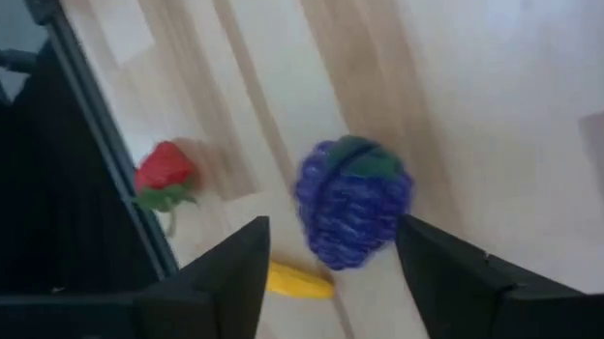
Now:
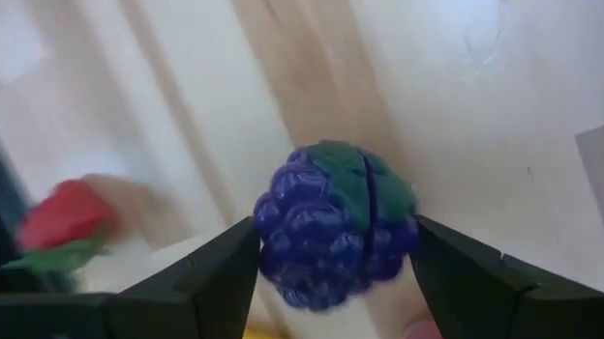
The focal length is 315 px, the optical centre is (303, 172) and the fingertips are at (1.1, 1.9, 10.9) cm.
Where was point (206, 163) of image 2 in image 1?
[272, 132]
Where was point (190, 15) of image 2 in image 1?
[269, 15]
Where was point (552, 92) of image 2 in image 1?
[558, 83]
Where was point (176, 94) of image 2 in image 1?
[253, 76]
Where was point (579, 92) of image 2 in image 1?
[582, 83]
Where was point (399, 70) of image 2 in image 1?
[435, 63]
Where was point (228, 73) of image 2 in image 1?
[296, 61]
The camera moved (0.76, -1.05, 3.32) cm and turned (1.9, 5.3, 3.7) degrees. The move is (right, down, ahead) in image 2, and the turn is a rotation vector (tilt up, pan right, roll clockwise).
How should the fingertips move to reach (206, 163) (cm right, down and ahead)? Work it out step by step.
Match in image 1: (272, 132)
Lens distortion: small
Without the rotation = (272, 132) rotated by (-1.9, -5.3, -3.7) degrees = (240, 145)
Parallax in x = 240 - 206 = 34 px
Pixels from centre = 240 - 303 = -63 px
Depth = (focal length * move right - pixels from centre * move ahead) / parallax = (315 * 0.76 - (-63) * 3.32) / 34 = (239.4 - (-209.16)) / 34 = 448.56 / 34 = 13.2 cm
Right of the camera = (x - centre x) * depth / focal length = (206 - 303) * 13.2 / 315 = -4.1 cm
Down from the camera = (y - centre y) * depth / focal length = (163 - 172) * 13.2 / 315 = -0.4 cm
From the fingertips = (right, down, depth) - fingertips = (-4.1, -0.4, 13.2) - (1.1, 1.9, 10.9) = (-5.2, -2.3, 2.3) cm
Between the fingers? no
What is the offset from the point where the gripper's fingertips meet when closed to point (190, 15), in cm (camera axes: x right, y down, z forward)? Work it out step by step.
Match in image 1: (269, 15)
Lens distortion: small
Without the rotation = (269, 15) rotated by (-1.9, -5.3, -3.7) degrees = (230, 29)
Parallax in x = 230 - 190 = 40 px
Pixels from centre = 230 - 303 = -73 px
Depth = (focal length * move right - pixels from centre * move ahead) / parallax = (315 * 0.76 - (-73) * 3.32) / 40 = (239.4 - (-242.36)) / 40 = 481.76 / 40 = 12.0 cm
Right of the camera = (x - centre x) * depth / focal length = (190 - 303) * 12.0 / 315 = -4.3 cm
Down from the camera = (y - centre y) * depth / focal length = (15 - 172) * 12.0 / 315 = -6.0 cm
From the fingertips = (right, down, depth) - fingertips = (-4.3, -6.0, 12.0) - (1.1, 1.9, 10.9) = (-5.4, -7.9, 1.1) cm
Between the fingers? no
